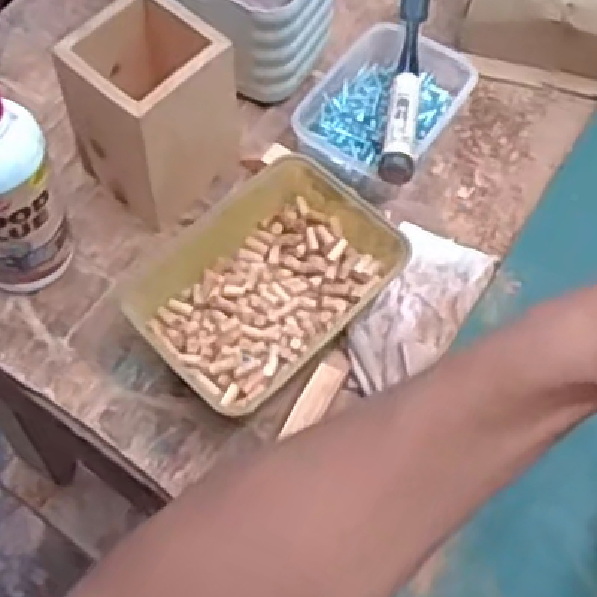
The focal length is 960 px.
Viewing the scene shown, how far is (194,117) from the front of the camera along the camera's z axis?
0.656m

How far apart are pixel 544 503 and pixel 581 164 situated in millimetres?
262

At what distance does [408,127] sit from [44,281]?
0.288 metres

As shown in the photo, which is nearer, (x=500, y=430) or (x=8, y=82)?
(x=500, y=430)

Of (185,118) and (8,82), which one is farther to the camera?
(8,82)

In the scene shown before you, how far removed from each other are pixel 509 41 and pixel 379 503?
21.06 inches

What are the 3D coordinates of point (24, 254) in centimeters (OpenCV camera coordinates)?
(-18.9, -3.0, 65.5)

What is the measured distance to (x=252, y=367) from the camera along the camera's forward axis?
63.7 centimetres

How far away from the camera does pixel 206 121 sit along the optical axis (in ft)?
2.205

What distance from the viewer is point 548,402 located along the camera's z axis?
0.331 metres

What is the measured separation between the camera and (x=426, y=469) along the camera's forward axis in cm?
35.2

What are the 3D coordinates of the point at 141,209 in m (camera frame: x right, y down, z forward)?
(-0.117, -0.066, 0.709)

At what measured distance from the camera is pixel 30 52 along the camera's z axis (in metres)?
0.845

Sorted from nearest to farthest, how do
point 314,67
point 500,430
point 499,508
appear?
point 500,430
point 499,508
point 314,67

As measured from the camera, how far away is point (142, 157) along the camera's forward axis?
25.55 inches

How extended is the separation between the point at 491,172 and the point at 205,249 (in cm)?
23.8

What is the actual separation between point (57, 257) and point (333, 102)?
0.802ft

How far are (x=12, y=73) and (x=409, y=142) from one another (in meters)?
0.377

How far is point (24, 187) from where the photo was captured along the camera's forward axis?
603 millimetres

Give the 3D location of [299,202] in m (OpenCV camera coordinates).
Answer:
(0.000, -0.069, 0.683)

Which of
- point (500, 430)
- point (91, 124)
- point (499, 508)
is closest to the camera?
point (500, 430)

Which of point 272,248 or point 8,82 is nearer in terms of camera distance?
point 272,248

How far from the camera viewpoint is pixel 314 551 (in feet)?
1.219
